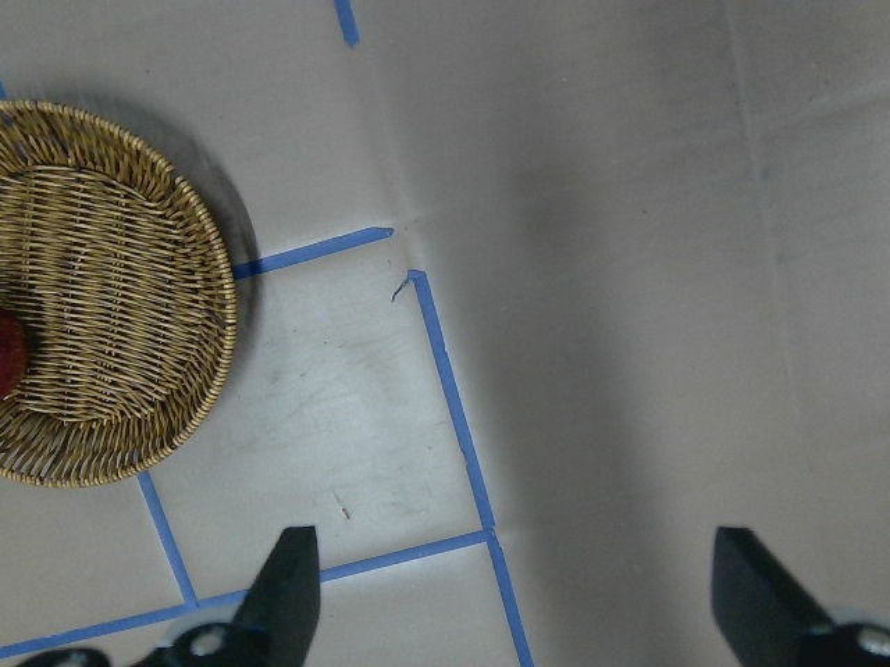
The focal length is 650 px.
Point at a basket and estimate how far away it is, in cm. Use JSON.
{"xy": [116, 271], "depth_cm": 43.1}
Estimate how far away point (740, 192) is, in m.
0.433
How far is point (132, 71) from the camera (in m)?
0.407
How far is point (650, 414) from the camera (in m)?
0.460
